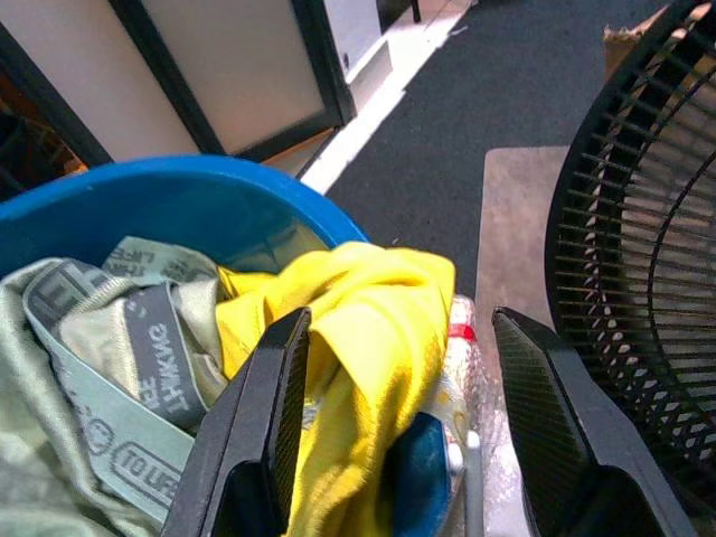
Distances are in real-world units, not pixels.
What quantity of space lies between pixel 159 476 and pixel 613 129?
245mm

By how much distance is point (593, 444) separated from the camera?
0.069 metres

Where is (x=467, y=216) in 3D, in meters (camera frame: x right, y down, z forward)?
(0.206, -0.089, 0.852)

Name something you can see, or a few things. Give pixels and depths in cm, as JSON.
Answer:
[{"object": "yellow garment", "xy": [358, 319], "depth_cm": 10.6}]

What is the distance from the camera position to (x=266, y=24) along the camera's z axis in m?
0.924

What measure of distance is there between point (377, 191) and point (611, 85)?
2.500 ft

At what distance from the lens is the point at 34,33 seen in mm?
623

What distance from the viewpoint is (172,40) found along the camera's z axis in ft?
2.870

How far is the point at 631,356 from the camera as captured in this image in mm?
265

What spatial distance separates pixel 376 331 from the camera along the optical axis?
10.3 cm

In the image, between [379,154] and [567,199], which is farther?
[379,154]

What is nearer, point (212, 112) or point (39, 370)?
point (39, 370)

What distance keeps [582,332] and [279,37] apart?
0.901 m

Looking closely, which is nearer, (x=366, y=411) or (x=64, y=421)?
(x=366, y=411)

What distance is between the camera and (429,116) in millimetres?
1072

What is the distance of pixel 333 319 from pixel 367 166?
93.1cm

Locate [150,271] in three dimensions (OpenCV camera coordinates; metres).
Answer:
(-0.118, 0.004, 0.261)

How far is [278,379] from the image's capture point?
0.082m
